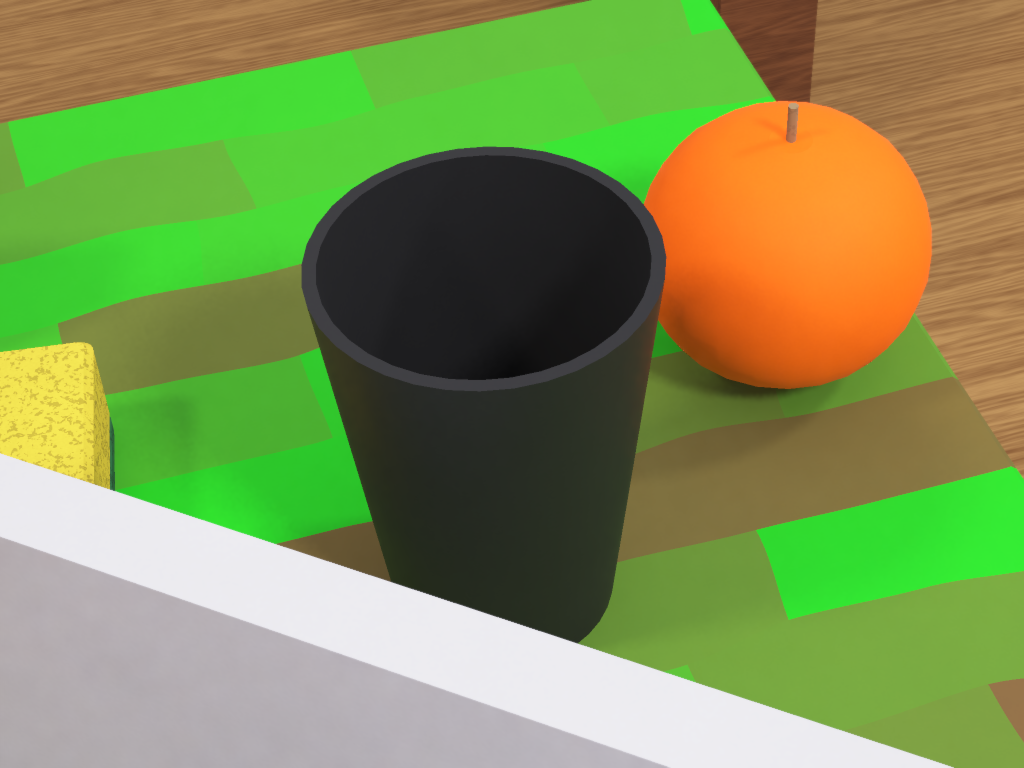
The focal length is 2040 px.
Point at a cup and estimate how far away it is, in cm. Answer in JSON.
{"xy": [487, 306], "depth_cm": 46.5}
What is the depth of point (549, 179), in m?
0.440
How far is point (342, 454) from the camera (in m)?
0.519
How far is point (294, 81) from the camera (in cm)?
63.1
